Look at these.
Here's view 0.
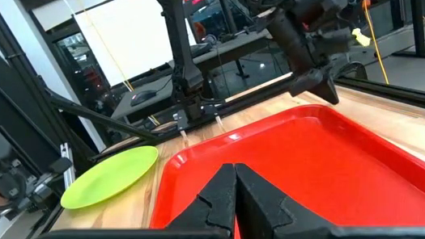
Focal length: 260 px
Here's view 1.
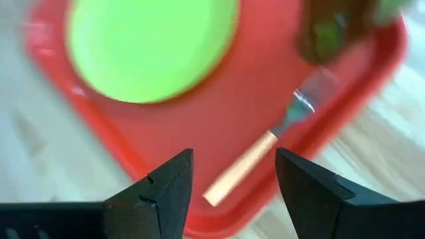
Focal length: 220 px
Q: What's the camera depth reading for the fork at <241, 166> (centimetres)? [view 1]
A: 25.8 cm
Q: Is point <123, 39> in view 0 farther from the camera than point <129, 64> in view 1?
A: Yes
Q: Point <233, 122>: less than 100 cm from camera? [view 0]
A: Yes
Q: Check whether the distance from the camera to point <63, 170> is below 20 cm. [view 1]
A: No
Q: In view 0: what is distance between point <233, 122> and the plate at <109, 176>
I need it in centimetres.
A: 34.7 cm
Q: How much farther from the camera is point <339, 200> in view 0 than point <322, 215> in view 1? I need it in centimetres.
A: 24.5 cm
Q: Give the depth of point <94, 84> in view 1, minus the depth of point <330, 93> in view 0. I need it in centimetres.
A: -20.5 cm
